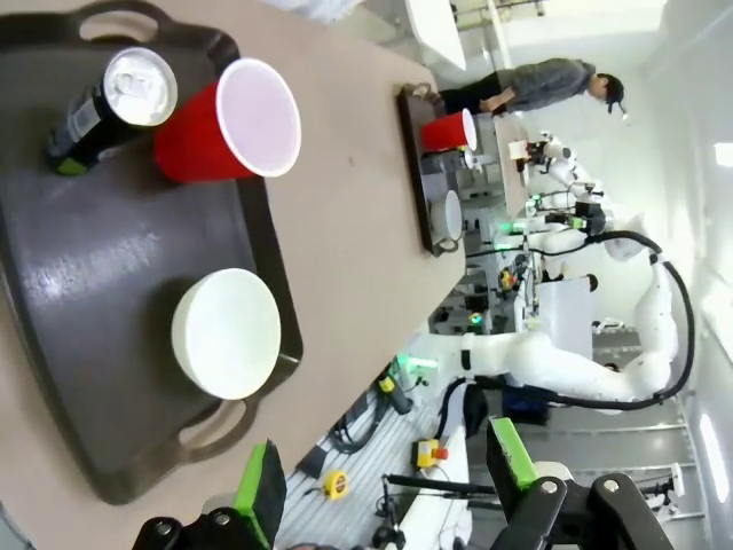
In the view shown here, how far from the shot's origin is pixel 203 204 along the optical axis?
39.0cm

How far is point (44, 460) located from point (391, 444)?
36.78 inches

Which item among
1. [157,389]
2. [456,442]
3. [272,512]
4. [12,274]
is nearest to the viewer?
[272,512]

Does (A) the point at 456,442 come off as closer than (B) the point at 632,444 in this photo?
Yes

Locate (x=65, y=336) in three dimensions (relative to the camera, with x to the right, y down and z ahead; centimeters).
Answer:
(-22.2, 4.0, 26.1)

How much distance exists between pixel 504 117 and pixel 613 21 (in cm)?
233.2

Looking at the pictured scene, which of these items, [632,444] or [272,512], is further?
[632,444]

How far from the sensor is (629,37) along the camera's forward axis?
3.14m

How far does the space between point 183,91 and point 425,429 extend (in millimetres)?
1223

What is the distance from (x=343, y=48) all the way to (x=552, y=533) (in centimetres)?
77.0

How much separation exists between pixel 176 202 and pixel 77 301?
0.14m

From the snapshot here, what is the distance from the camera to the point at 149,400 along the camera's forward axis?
0.33 m

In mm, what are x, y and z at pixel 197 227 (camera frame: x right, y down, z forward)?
(-156, -55, 384)

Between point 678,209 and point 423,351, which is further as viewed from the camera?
point 678,209

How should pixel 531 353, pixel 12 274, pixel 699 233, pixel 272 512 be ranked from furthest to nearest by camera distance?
pixel 699 233, pixel 531 353, pixel 12 274, pixel 272 512

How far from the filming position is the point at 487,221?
9.630ft

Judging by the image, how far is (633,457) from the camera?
314.4cm

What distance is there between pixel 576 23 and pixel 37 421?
4978 millimetres

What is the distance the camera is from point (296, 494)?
752 mm

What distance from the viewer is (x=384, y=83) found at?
0.81 meters

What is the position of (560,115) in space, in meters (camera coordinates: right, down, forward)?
(2.196, -1.826, 3.877)

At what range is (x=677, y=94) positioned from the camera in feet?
9.92

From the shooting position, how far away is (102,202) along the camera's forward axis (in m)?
0.29
